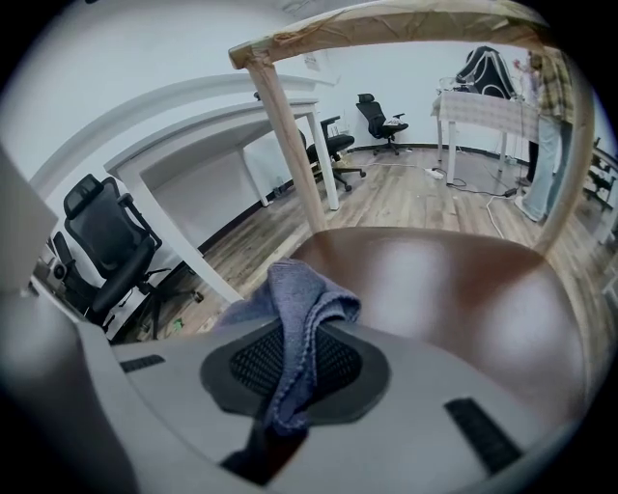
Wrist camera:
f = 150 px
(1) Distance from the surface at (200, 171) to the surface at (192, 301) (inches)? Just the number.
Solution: 44
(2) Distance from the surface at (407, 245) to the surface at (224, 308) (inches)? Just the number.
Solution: 34
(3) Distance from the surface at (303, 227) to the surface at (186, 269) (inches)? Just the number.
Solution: 44
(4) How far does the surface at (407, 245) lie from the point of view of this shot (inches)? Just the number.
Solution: 6
